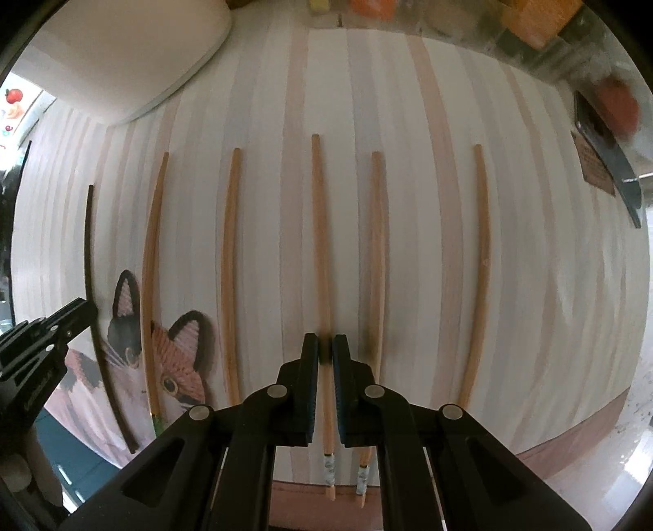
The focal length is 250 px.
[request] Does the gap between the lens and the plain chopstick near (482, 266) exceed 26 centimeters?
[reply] no
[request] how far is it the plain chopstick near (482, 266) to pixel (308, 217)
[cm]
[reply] 9.2 centimeters
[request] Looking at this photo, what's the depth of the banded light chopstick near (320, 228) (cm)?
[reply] 11.9 centimeters
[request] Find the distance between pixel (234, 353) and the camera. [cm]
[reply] 12.6 centimeters
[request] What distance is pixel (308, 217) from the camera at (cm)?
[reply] 12.0 centimeters
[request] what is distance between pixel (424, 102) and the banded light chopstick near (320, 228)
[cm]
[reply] 9.3 centimeters
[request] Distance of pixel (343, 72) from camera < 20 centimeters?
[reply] yes
